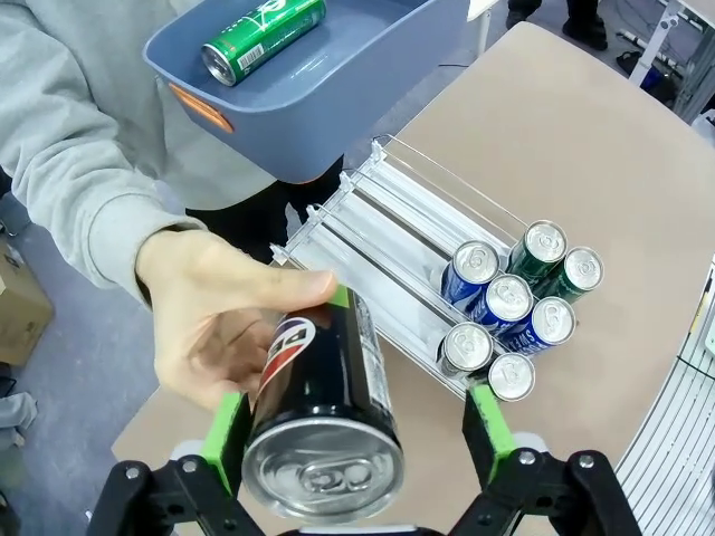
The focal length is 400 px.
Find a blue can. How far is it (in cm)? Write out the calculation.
Pixel: (473, 267)
Endpoints: (450, 260), (486, 285)
Size in the image = √((486 - 450)² + (285 - 260)²) = 44 px
True size ≈ 4.7 cm
Depth = focal length · true size / size in the image = 400 · 4.7 / 44 = 42.7 cm
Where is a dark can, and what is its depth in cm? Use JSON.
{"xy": [547, 328], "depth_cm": 38.7}
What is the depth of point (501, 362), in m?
0.40
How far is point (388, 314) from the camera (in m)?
0.55
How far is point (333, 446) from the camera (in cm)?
10.7
